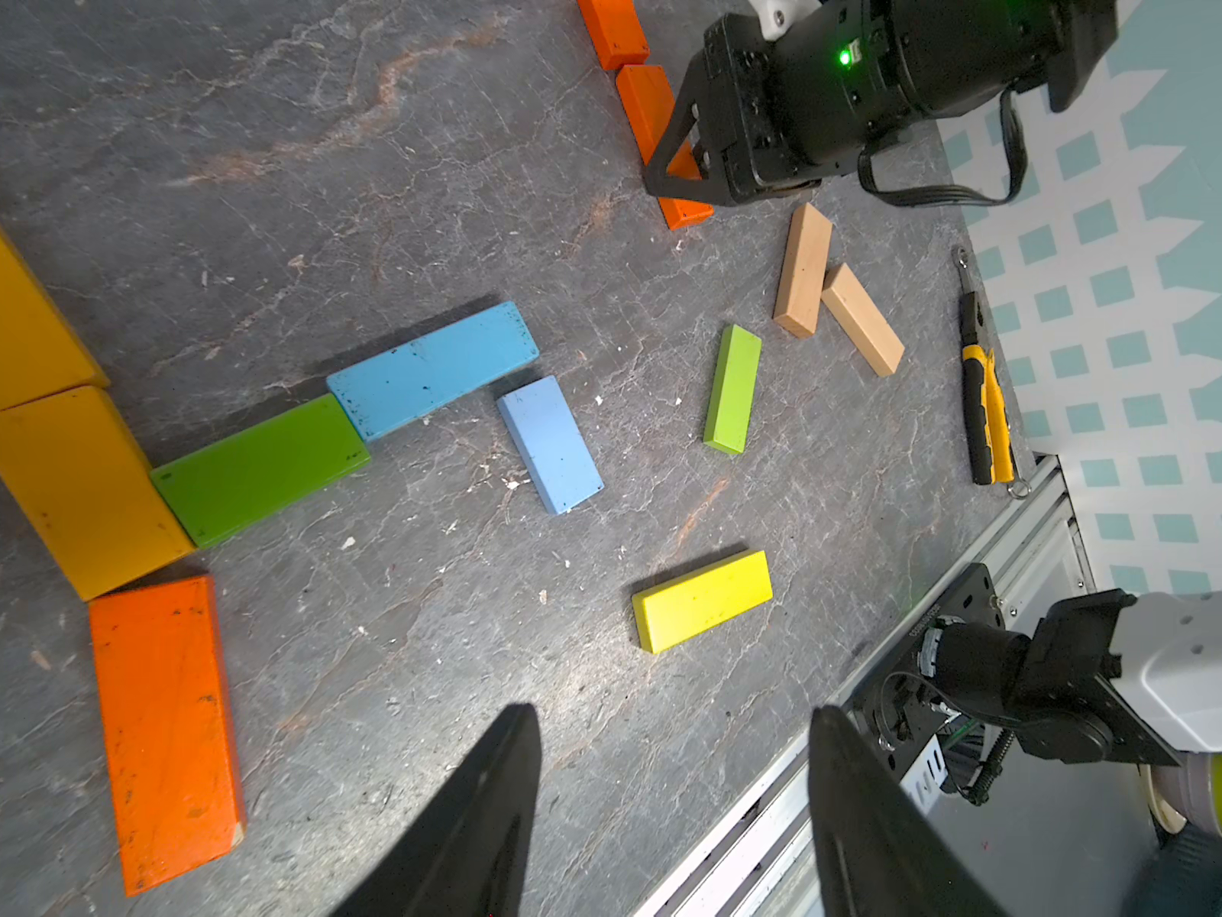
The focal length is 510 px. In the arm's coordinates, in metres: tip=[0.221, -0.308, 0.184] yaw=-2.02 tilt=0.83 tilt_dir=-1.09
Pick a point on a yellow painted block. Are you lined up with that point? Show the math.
Yellow painted block: at (691, 603)
Spot straight below the gripper: (468, 617)
Offset right in the image ≈ 0.114 m
Offset up in the image ≈ -0.001 m
Image right, in the arm's axes = (cos(yaw), sin(yaw)) = (cos(-2.02), sin(-2.02)) = (-0.434, -0.901)
Image up, in the arm's axes = (-sin(yaw), cos(yaw)) = (0.901, -0.434)
Move = offset right * image right + offset up * image up = 0.114 * (-0.434, -0.901) + (-0.001) * (0.901, -0.434) = (-0.050, -0.102) m
New position = tip + move = (0.221, -0.308) + (-0.050, -0.102) = (0.171, -0.410) m
Distance to move = sqrt((-0.050)^2 + (-0.102)^2) = 0.114 m
Lined up (within 0.02 m)? 0.114 >= 0.02, so no
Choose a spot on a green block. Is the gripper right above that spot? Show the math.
Green block: at (253, 472)
Spot straight below the gripper: (468, 617)
Offset right in the image ≈ -0.082 m
Offset up in the image ≈ 0.056 m
Image right, in the arm's axes = (cos(yaw), sin(yaw)) = (cos(-2.02), sin(-2.02)) = (-0.434, -0.901)
Image up, in the arm's axes = (-sin(yaw), cos(yaw)) = (0.901, -0.434)
Move = offset right * image right + offset up * image up = -0.082 * (-0.434, -0.901) + 0.056 * (0.901, -0.434) = (0.086, 0.050) m
New position = tip + move = (0.221, -0.308) + (0.086, 0.050) = (0.307, -0.258) m
Distance to move = sqrt(0.086^2 + 0.050^2) = 0.099 m
Lined up (within 0.02 m)? 0.099 >= 0.02, so no
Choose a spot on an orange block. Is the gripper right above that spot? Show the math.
Orange block: at (156, 632)
Spot straight below the gripper: (468, 617)
Offset right in the image ≈ -0.102 m
Offset up in the image ≈ 0.005 m (as if seen from straight overhead; perspective puts the point's pixel below the landing spot)
Image right, in the arm's axes = (cos(yaw), sin(yaw)) = (cos(-2.02), sin(-2.02)) = (-0.434, -0.901)
Image up, in the arm's axes = (-sin(yaw), cos(yaw)) = (0.901, -0.434)
Move = offset right * image right + offset up * image up = -0.102 * (-0.434, -0.901) + 0.005 * (0.901, -0.434) = (0.049, 0.090) m
New position = tip + move = (0.221, -0.308) + (0.049, 0.090) = (0.270, -0.218) m
Distance to move = sqrt(0.049^2 + 0.090^2) = 0.102 m
Lined up (within 0.02 m)? 0.102 >= 0.02, so no
